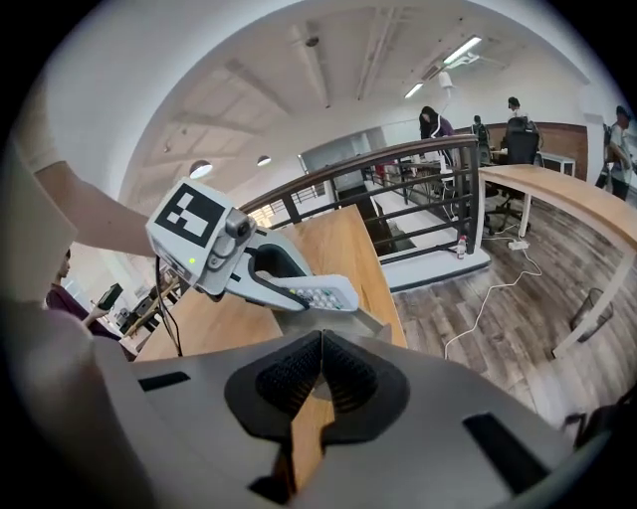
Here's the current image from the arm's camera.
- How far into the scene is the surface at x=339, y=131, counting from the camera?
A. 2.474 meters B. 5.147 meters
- B
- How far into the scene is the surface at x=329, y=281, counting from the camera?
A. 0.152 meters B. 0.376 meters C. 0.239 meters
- A
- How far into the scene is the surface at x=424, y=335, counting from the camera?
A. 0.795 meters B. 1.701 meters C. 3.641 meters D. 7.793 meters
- A
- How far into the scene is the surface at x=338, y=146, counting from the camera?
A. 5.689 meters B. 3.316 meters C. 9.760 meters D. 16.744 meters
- A
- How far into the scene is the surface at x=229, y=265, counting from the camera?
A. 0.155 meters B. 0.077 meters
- A
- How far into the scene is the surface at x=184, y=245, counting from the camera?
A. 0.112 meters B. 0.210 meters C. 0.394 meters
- A
